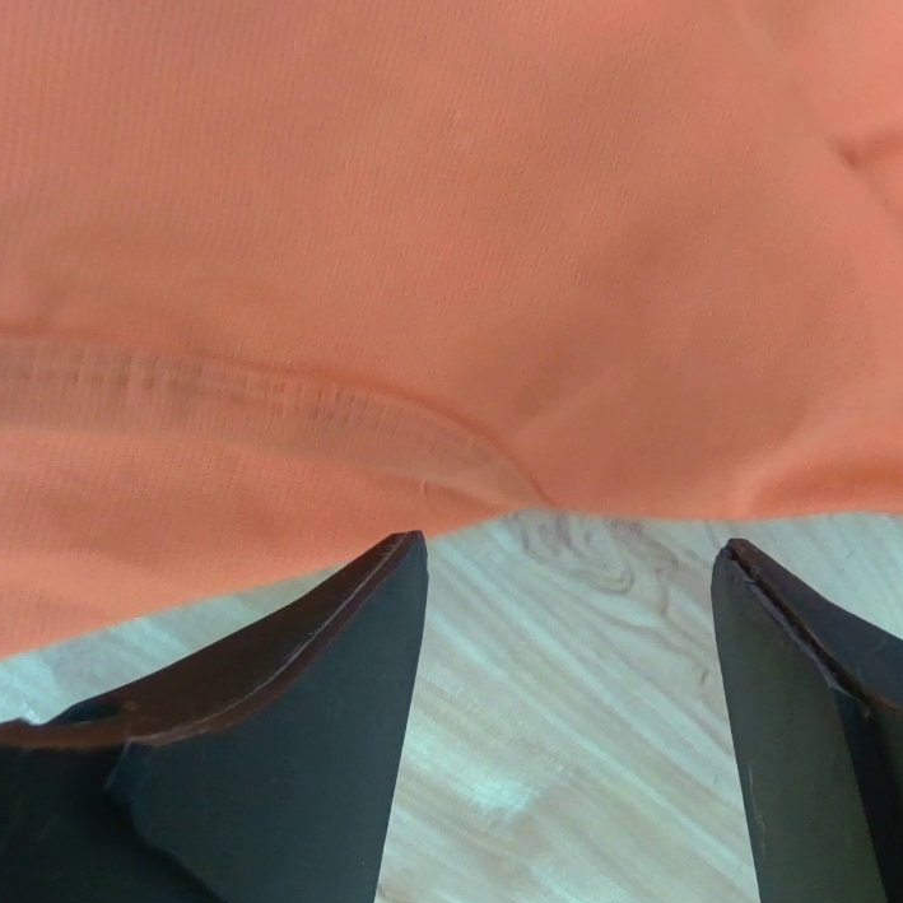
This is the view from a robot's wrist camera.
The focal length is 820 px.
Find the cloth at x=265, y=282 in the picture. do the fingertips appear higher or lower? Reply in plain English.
In the picture, the fingertips appear lower than the cloth at x=265, y=282.

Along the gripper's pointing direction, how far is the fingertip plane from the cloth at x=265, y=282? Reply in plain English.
Depth-wise, along the approach, the cloth at x=265, y=282 lies in front of the fingers by 0.047 m.

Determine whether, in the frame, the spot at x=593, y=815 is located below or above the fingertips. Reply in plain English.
In the frame, the spot at x=593, y=815 is below the fingertips.

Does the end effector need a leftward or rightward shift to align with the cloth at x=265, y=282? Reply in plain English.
In the photo, the cloth at x=265, y=282 is found to the left of the gripper.

